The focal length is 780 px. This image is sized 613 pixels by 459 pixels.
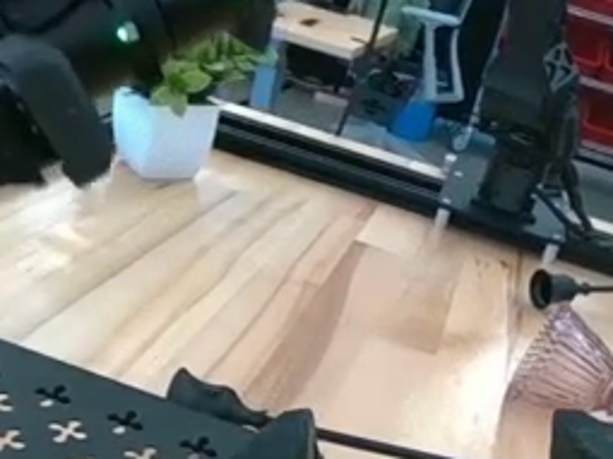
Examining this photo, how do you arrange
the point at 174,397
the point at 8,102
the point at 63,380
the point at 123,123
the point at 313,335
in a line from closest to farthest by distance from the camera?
1. the point at 63,380
2. the point at 8,102
3. the point at 174,397
4. the point at 313,335
5. the point at 123,123

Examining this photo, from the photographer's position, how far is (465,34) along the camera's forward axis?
370.5cm

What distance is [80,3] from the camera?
0.318 metres

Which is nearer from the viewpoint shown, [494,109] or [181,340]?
[181,340]

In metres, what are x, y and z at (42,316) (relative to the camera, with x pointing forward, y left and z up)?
(0.443, 0.147, -0.049)

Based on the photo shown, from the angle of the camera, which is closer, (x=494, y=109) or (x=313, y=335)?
(x=313, y=335)

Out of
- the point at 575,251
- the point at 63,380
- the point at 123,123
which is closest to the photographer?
the point at 63,380

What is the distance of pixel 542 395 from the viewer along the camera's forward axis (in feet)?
1.491

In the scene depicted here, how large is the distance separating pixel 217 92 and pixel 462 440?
391 mm

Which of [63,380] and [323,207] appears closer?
[63,380]

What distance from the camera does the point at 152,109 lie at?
2.093ft

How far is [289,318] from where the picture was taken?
1.652 feet

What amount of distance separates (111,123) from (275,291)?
0.253 meters

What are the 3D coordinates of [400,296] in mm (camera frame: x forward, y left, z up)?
(572, -70, -50)

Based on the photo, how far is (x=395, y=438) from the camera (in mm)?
405

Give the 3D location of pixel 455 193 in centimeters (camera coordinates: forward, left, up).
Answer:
(77.1, -14.8, 3.5)

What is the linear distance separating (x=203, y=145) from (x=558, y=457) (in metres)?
0.606

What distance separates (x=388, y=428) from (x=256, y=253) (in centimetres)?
21.0

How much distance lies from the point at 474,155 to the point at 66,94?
65.1 cm

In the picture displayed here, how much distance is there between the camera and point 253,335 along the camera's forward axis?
474mm

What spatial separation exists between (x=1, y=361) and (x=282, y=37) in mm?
2028

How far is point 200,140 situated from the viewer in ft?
2.211

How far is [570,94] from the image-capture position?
0.686 metres
